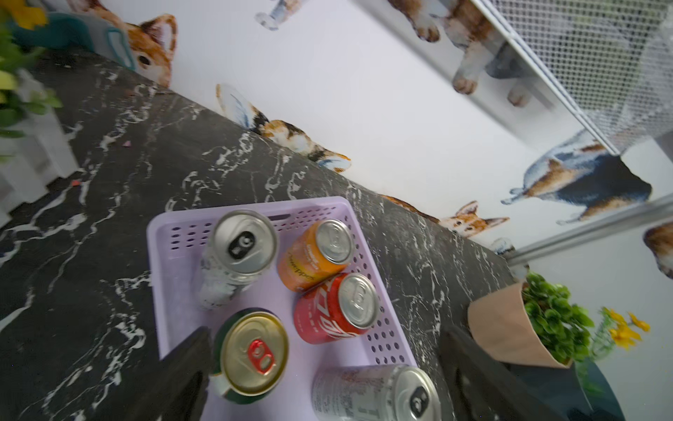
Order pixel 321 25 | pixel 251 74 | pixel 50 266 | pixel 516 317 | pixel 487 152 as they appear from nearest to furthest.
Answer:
pixel 50 266 → pixel 321 25 → pixel 251 74 → pixel 516 317 → pixel 487 152

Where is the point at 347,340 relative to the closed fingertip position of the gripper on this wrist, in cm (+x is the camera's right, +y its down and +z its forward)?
(2.7, 13.9, 25.7)

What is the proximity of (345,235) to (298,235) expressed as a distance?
116 millimetres

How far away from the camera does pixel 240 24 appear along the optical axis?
0.343 meters

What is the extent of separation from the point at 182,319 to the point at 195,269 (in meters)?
0.054

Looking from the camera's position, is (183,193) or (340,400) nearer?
(340,400)

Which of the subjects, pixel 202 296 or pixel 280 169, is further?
pixel 280 169

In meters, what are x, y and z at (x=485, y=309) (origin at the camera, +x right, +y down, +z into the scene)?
(0.320, 0.200, 0.482)

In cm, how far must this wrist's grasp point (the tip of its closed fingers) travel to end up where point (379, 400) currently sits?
16.2

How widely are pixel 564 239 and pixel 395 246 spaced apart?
0.552m

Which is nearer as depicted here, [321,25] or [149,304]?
[149,304]

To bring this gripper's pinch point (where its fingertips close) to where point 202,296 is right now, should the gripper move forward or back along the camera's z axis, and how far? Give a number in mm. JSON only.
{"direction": "forward", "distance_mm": 145}

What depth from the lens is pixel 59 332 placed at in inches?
8.50

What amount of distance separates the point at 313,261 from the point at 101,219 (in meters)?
0.247

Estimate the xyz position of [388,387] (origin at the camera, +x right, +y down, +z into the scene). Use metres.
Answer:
(0.052, 0.149, 0.205)

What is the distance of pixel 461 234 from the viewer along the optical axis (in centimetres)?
69.5

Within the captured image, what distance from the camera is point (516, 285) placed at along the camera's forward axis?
460mm

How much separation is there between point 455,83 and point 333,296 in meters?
0.363

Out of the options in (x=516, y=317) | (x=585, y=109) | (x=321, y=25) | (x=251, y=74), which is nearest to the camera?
(x=585, y=109)

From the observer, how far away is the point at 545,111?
402 millimetres

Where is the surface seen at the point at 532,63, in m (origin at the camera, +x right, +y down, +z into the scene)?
(0.201, -0.131, 0.232)

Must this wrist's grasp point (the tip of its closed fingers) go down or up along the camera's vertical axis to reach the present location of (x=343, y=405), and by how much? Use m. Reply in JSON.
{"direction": "down", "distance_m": 0.143}

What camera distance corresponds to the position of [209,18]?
34.1cm

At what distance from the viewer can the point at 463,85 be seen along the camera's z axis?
14.97 inches

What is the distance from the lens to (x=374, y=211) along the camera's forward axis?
525 mm

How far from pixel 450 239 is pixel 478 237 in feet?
0.440

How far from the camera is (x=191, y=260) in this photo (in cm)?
29.4
